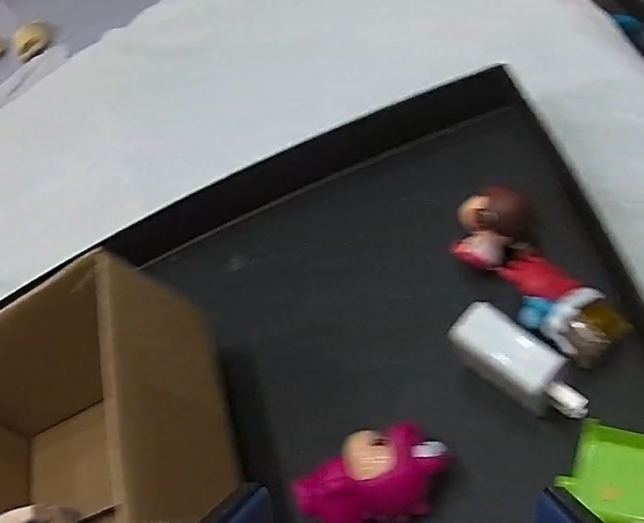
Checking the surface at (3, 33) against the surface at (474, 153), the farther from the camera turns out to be the surface at (3, 33).
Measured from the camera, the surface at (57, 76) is 58.9 cm away.
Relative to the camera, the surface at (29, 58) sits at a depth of 161.9 cm.
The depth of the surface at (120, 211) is 43.9 cm.
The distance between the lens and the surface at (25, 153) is 53.9 cm.
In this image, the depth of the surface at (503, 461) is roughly 25.0 cm.
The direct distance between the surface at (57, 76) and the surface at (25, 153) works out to 9.7 cm.
